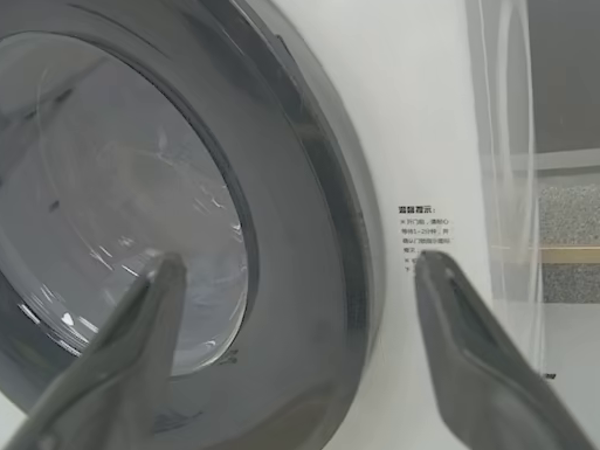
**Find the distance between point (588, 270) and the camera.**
It's roughly 100.6 centimetres from the lens.

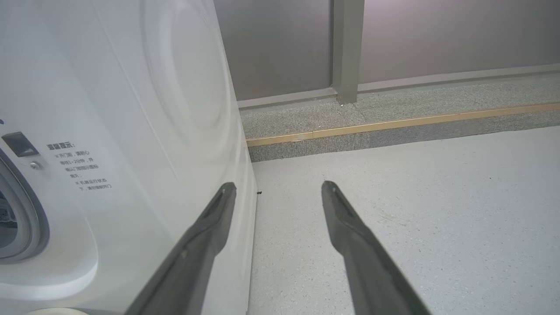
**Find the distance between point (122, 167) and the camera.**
It's roughly 17.5 centimetres from the lens.

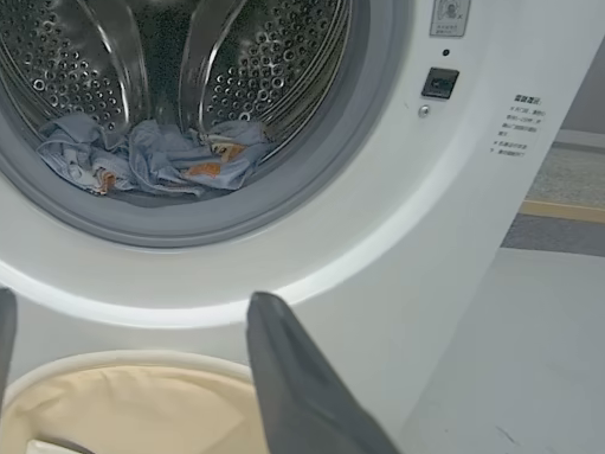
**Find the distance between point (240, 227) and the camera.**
It's roughly 51.5 centimetres from the lens.

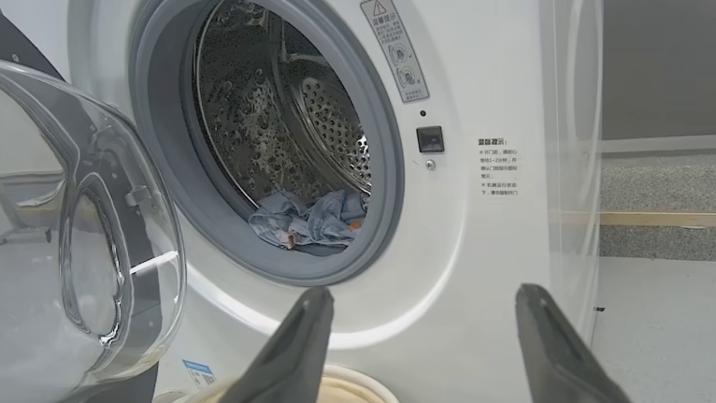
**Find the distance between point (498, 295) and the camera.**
It's roughly 40.6 centimetres from the lens.

